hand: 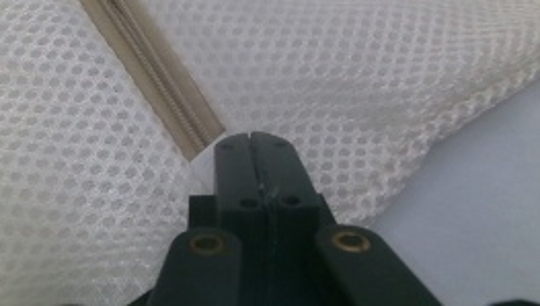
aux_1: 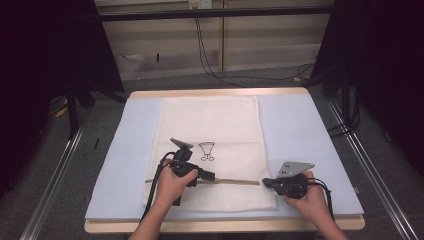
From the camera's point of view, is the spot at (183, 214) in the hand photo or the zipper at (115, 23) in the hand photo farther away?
The zipper at (115, 23) in the hand photo

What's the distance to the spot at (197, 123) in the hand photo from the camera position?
Around 9.7 centimetres

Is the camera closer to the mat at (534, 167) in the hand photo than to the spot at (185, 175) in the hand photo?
No

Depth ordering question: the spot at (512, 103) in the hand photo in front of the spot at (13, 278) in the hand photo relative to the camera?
No

